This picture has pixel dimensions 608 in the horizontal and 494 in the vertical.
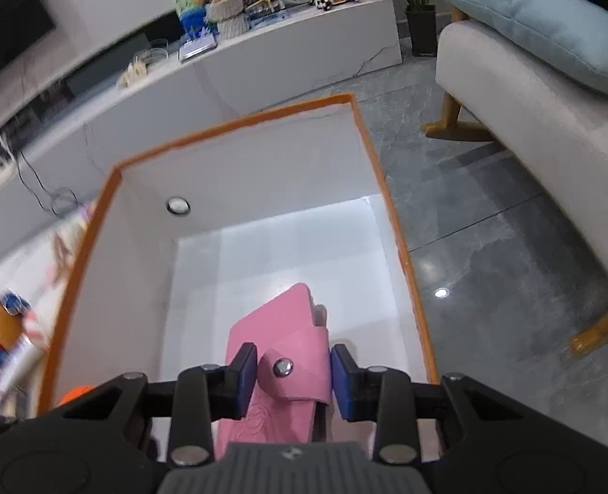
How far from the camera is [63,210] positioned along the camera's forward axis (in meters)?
1.301

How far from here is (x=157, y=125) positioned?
3.967 ft

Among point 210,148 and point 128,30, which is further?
point 128,30

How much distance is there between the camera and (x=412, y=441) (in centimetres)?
5.9

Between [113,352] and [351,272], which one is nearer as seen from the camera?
[113,352]

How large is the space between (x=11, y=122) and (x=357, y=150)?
167.4 centimetres

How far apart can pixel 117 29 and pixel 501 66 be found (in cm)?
136.0

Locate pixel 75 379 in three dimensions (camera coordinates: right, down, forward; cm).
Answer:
(-14.9, 8.5, 18.4)

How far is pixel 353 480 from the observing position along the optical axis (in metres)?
0.047

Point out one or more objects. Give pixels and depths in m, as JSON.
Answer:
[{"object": "box", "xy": [254, 172], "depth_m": 0.300}, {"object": "cushioned chair", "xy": [576, 148], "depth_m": 0.354}, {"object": "pink wallet", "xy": [273, 328], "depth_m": 0.155}]

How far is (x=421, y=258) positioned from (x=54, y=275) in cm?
68.5

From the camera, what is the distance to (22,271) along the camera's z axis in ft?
1.464

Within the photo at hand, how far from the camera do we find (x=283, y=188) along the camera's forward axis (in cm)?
31.7

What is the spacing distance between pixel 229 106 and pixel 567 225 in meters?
1.179

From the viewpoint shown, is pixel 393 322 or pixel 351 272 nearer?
pixel 393 322

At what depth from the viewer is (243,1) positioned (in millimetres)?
1080

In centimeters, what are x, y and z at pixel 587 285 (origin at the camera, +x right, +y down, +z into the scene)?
(62.4, 7.3, 59.1)

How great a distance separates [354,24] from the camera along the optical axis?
113.3 centimetres
